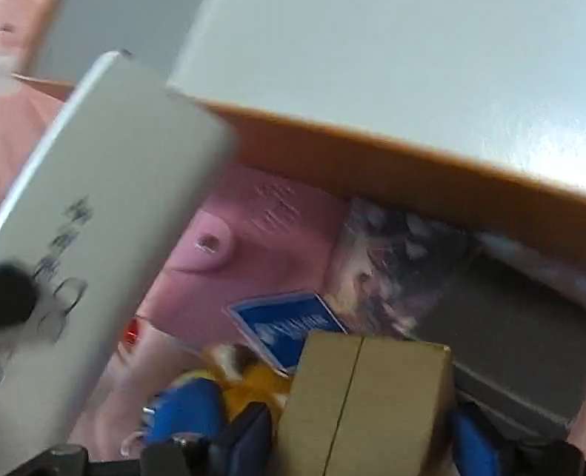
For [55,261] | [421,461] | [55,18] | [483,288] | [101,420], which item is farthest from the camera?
[101,420]

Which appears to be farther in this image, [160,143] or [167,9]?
[167,9]

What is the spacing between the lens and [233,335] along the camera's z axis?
10.46 inches

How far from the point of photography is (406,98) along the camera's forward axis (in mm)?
294

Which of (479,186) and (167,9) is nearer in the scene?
(479,186)

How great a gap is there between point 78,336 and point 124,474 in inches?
3.50

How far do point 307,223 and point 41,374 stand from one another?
0.533 ft

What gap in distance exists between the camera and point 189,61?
358mm

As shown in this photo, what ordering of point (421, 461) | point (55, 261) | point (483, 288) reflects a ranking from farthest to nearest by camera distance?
1. point (483, 288)
2. point (55, 261)
3. point (421, 461)

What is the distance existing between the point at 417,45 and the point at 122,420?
27.3cm

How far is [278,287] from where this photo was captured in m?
0.27

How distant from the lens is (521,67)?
0.882ft

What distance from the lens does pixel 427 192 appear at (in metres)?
0.22

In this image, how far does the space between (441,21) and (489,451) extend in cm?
26.2

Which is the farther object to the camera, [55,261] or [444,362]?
[55,261]

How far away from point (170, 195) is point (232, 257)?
105 millimetres

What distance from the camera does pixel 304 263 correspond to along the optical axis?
27.9 cm

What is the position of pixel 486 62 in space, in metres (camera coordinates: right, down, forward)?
(0.102, -0.097, 0.278)

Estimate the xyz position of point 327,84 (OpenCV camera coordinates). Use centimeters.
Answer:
(1.8, -9.0, 31.6)

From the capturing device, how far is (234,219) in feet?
0.95

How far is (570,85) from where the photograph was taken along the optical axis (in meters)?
0.26

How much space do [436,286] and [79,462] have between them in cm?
20.5

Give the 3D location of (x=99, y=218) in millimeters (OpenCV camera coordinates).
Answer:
(-61, -7, 168)
